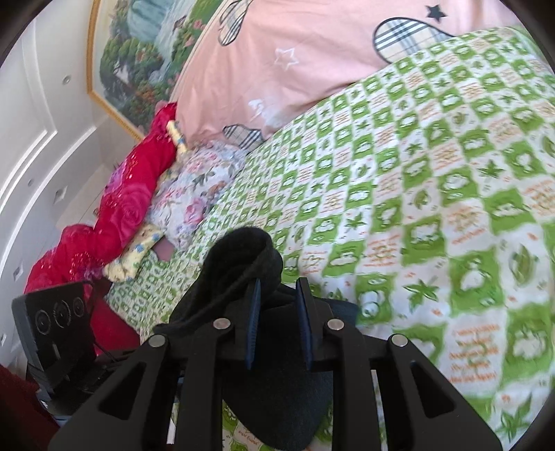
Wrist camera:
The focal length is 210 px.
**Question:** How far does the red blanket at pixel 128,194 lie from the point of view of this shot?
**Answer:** Somewhere near 0.605 m.

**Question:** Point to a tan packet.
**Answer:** I can't spot any tan packet.

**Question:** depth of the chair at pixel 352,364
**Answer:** I don't see any chair in this image.

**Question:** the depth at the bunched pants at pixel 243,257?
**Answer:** Depth: 0.144 m.

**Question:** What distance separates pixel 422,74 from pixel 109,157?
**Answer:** Just about 2.737 m.

